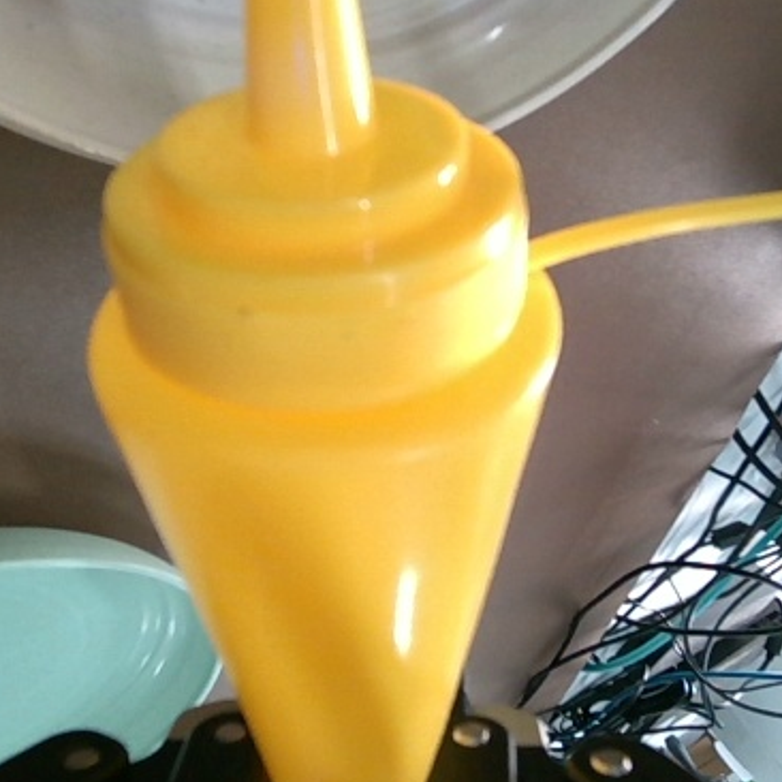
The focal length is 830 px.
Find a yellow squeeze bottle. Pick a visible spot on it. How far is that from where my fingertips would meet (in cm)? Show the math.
Where the fingertips would meet: at (375, 672), depth ≈ 16.4 cm
Yellow squeeze bottle: at (323, 355), depth ≈ 6.5 cm
Ahead = object depth - fingertip depth = 6.5 - 16.4 = -9.9 cm
Right of the fingertips ≈ 0.2 cm
Down from the fingertips ≈ -6.1 cm
Distance = sqrt(ahead^2 + right^2 + down^2) = sqrt((-9.9)^2 + 0.2^2 + (-6.1)^2) = 11.6 cm
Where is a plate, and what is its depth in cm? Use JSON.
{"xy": [71, 16], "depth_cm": 13.3}
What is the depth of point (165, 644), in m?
0.292
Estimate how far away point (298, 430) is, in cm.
6.7
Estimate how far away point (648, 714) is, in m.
0.863
